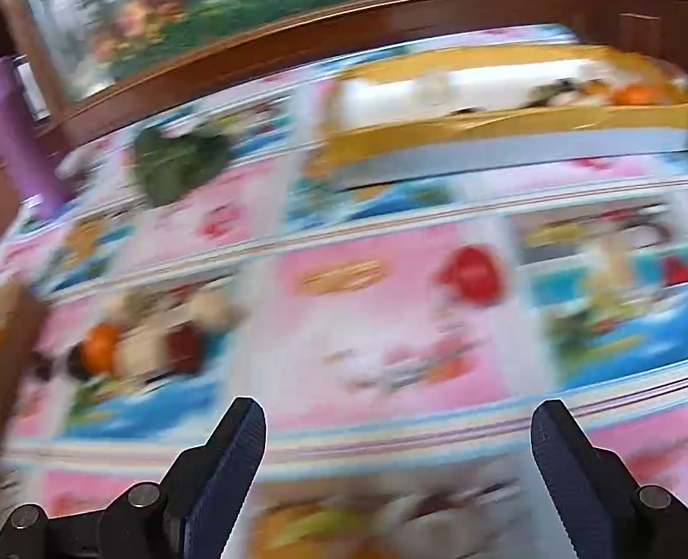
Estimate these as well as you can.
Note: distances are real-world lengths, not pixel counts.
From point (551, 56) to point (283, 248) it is 35.0 cm.
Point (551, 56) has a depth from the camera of 39.8 cm.
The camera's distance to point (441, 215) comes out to 28.5 cm.
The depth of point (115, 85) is 124.7 cm.
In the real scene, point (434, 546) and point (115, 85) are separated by 154.9 cm, point to point.
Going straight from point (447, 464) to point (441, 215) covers 16.5 cm.
